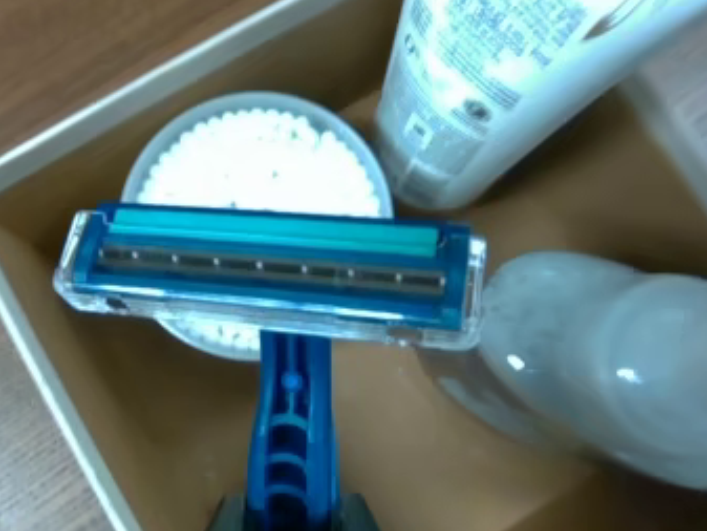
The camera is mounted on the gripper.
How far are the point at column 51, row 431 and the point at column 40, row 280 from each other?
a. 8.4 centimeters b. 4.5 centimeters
a

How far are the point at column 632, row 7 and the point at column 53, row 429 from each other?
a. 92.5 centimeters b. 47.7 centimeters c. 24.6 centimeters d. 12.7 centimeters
c

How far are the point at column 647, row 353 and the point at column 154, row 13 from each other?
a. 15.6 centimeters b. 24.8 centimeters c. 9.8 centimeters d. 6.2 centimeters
b

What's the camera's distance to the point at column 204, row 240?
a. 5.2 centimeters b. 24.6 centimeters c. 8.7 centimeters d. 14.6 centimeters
c

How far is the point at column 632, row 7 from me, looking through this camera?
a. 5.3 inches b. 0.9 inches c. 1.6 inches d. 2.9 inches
a

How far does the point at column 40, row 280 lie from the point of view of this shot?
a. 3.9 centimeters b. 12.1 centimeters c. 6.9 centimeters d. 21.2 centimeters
d

